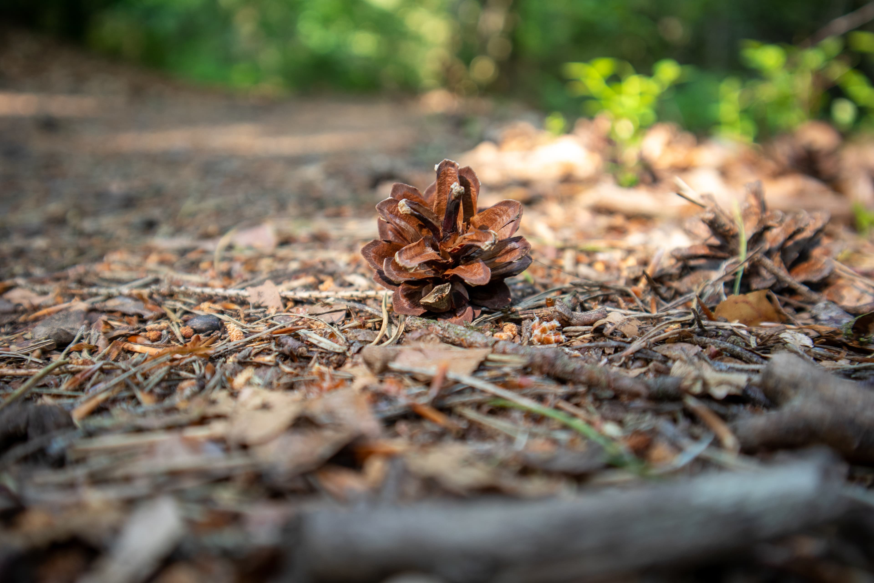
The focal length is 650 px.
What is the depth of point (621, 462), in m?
0.136
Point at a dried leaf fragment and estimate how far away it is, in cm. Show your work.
Pixel: (748, 308)
Opposite edges: (716, 308), (779, 313)
Span in the image = √((779 - 716)² + (313 - 308)²) = 63 px
Actual span ≈ 2.0 cm
Distance from the camera = focal length · actual span / span in the image = 650 · 2.0 / 63 = 20.6 cm
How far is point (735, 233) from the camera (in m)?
0.220
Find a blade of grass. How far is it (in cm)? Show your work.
Pixel: (742, 246)
Opposite edges: (736, 201), (737, 295)
Span in the image = √((737 - 736)² + (295 - 201)²) = 94 px
Actual span ≈ 3.1 cm
Distance from the camera = focal length · actual span / span in the image = 650 · 3.1 / 94 = 21.4 cm
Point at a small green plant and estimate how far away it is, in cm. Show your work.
Pixel: (622, 93)
Opposite edges: (568, 86), (667, 95)
Span in the image = √((667 - 568)² + (95 - 86)²) = 99 px
Actual span ≈ 5.6 cm
Distance from the camera = focal length · actual span / span in the image = 650 · 5.6 / 99 = 36.8 cm
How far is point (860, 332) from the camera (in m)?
0.187
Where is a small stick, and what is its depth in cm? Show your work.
Pixel: (728, 349)
Opposite edges: (689, 338), (764, 361)
Span in the image = √((764 - 689)² + (361 - 338)²) = 78 px
Actual span ≈ 2.2 cm
Distance from the camera = focal length · actual span / span in the image = 650 · 2.2 / 78 = 18.3 cm
